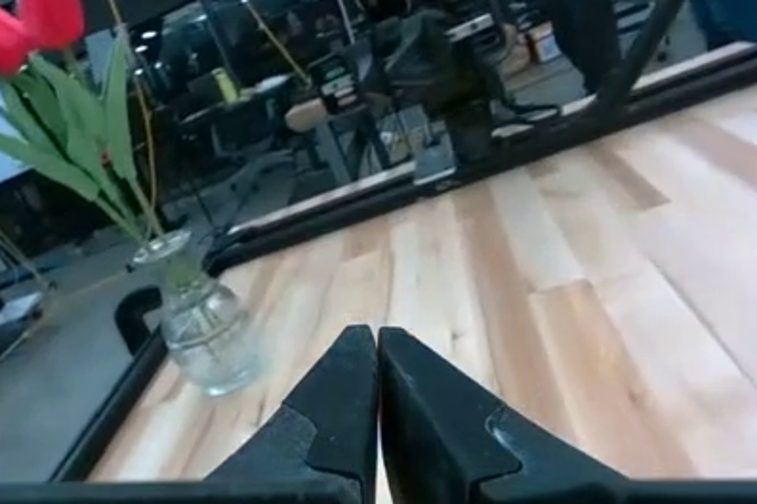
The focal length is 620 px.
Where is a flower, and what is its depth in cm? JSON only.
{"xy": [50, 4], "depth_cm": 37.8}
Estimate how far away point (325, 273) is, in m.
0.669
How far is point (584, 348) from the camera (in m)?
0.381
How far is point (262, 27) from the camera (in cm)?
470.3
